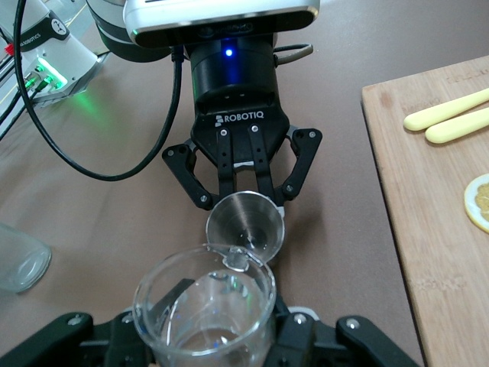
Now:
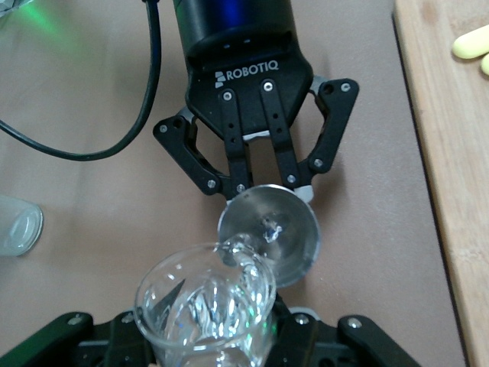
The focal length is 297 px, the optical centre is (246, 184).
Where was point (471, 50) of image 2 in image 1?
[417, 124]
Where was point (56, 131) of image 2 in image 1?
[80, 185]
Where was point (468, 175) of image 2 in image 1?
[421, 217]
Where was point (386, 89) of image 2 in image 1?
[356, 154]
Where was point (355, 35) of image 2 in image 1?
[333, 116]
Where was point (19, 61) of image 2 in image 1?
[63, 132]
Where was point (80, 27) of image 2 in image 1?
[118, 108]
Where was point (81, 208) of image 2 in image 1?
[87, 249]
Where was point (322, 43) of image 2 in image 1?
[307, 121]
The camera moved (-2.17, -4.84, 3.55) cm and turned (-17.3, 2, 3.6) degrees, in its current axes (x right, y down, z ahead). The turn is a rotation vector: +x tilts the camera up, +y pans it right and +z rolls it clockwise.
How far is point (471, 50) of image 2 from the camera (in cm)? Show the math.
In image 1: (417, 124)
Lens distortion: small
Without the rotation = (417, 124) rotated by (17.3, -2, -3.6) degrees = (416, 12)
Shift in x = 416 - 471 = -55 px
Pixels from centre = 416 - 246 = 170 px
Depth = (focal length * move right - pixels from centre * move ahead) / shift = (297 * (-2.17) - 170 * 3.55) / (-55) = (-644.49 - 603.5) / (-55) = -1247.99 / (-55) = 22.7 cm
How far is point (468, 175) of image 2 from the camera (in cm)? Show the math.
In image 1: (421, 217)
Lens distortion: small
Without the rotation = (421, 217) rotated by (17.3, -2, -3.6) degrees = (409, 116)
Shift in x = 409 - 468 = -59 px
Pixels from centre = 409 - 246 = 163 px
Depth = (focal length * move right - pixels from centre * move ahead) / shift = (297 * (-2.17) - 163 * 3.55) / (-59) = (-644.49 - 578.65) / (-59) = -1223.14 / (-59) = 20.7 cm
